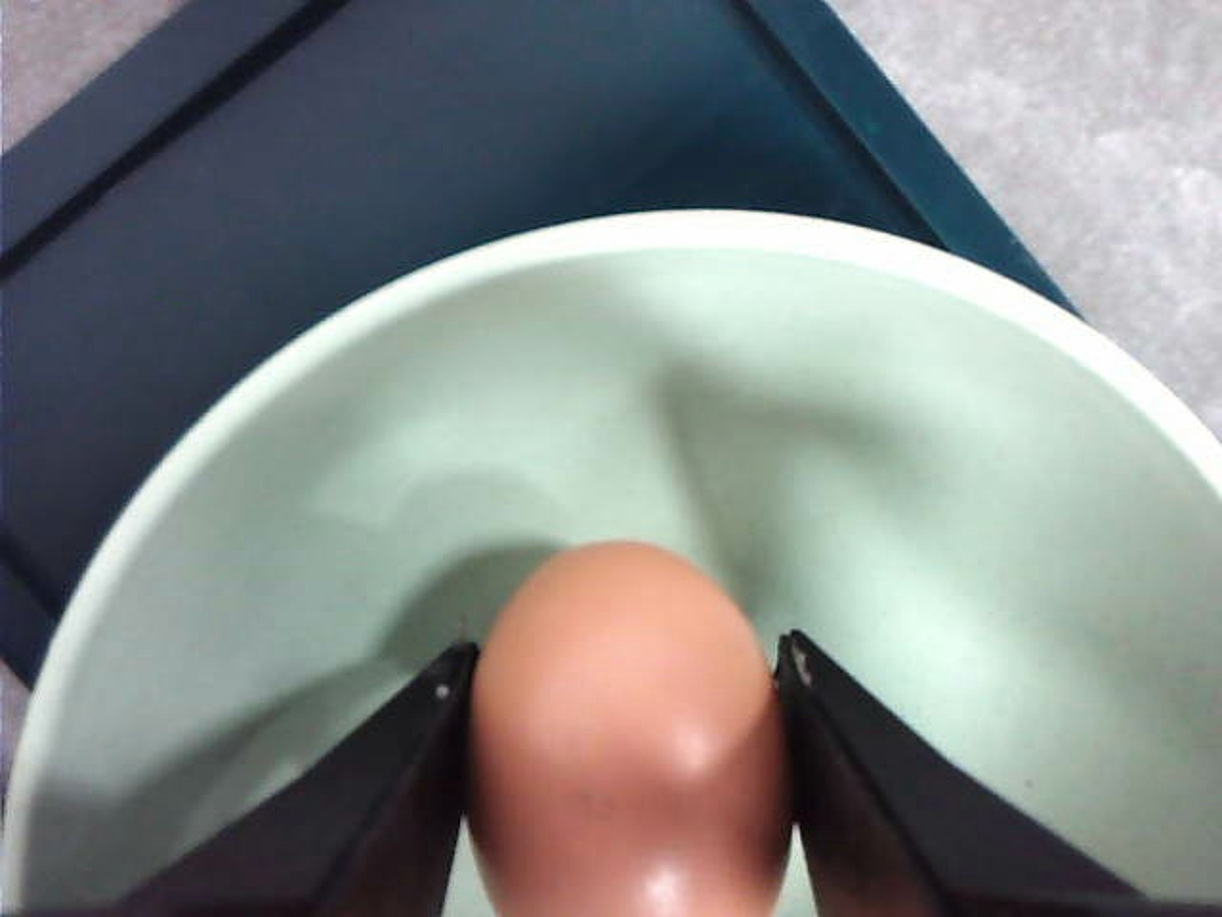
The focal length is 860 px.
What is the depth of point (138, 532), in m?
0.086
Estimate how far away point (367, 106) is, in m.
0.137
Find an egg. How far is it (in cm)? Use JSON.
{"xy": [631, 734], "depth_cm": 9.6}
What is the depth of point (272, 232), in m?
0.137
